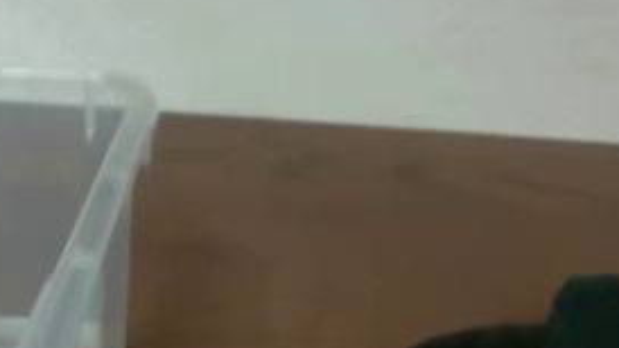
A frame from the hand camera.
How far from the camera would you say pixel 168,68 is?
A: 0.590 m B: 0.294 m C: 0.416 m D: 0.207 m
A
What's the distance from my viewpoint to pixel 10,294?
A: 0.347 m B: 0.588 m C: 0.994 m D: 1.682 m
A
nearer the camera? pixel 522,190 or pixel 407,337
A: pixel 407,337 B: pixel 522,190
A
Which sits closer to the camera, pixel 459,242 or pixel 256,30, in this frame?
A: pixel 459,242 B: pixel 256,30
A
Checking: how far is pixel 491,306 from my camera right now?
A: 0.422 m B: 0.678 m
A
How far do you reckon pixel 256,30 is from pixel 10,294?
A: 0.303 m B: 0.526 m
A
Roughly how far is pixel 522,190 from pixel 407,337 in the actual scene?
A: 0.425 m B: 0.204 m
B
How far apart, point to point, are pixel 168,68 and pixel 491,306?
A: 0.632 m B: 0.318 m C: 1.257 m D: 2.500 m
B
